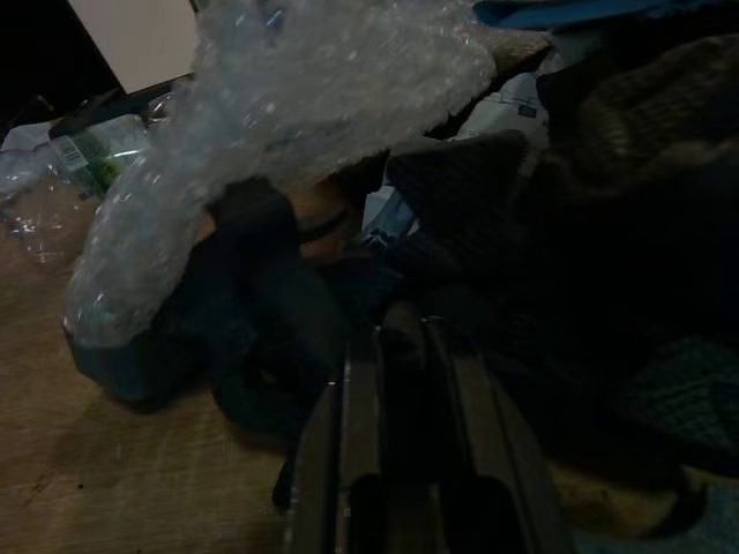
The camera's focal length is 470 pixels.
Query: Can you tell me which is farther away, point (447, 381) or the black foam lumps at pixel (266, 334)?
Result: black foam lumps at pixel (266, 334)
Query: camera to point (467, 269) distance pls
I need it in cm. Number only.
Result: 12.5
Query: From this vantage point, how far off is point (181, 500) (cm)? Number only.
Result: 13.7
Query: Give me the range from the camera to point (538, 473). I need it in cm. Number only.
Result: 6.8
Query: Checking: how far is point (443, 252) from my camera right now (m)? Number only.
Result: 0.123
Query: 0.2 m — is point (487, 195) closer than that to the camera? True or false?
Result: True
